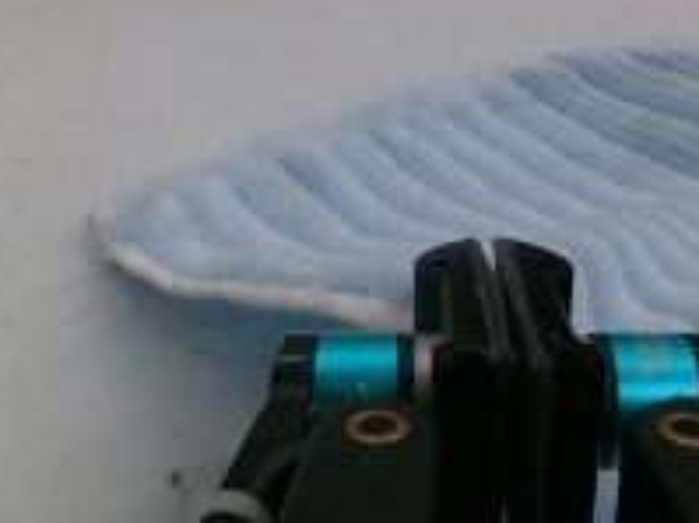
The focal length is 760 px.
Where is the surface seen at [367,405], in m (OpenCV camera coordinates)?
(0.002, 0.014, 0.074)

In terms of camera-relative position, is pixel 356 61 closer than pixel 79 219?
No

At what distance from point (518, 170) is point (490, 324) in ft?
0.537

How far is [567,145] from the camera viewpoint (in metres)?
0.250

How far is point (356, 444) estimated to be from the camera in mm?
69

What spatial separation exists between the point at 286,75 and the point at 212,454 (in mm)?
153

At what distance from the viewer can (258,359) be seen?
0.640 feet

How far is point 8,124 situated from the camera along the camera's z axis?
0.777 ft

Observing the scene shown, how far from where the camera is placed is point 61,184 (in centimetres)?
22.4

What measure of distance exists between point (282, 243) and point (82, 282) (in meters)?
0.053

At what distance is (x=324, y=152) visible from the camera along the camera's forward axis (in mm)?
242

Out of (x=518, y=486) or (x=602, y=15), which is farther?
(x=602, y=15)

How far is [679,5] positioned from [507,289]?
365 millimetres

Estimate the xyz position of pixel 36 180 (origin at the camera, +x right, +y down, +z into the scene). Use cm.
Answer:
(-8.8, -2.3, 22.3)

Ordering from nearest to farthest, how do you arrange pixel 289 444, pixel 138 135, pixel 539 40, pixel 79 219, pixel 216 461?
pixel 289 444, pixel 216 461, pixel 79 219, pixel 138 135, pixel 539 40

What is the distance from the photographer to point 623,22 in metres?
0.368

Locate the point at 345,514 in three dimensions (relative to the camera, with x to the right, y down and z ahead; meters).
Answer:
(0.000, 0.020, 0.060)

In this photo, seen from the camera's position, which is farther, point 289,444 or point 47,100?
point 47,100

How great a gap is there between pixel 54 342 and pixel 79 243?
3.2cm

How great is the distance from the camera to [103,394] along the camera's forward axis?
181 mm

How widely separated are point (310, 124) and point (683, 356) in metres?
0.194

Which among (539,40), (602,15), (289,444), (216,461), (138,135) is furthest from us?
(602,15)

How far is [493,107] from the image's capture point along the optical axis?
265mm
